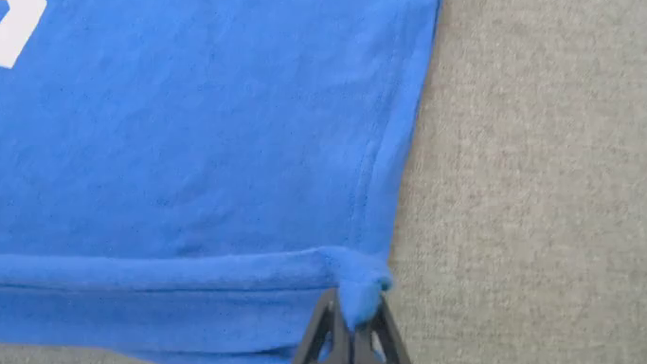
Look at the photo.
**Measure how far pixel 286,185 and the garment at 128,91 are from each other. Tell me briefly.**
That's roughly 8.1 cm.

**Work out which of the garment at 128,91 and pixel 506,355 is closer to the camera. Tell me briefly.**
Pixel 506,355 is closer.

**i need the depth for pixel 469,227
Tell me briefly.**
17.7 cm from the camera.

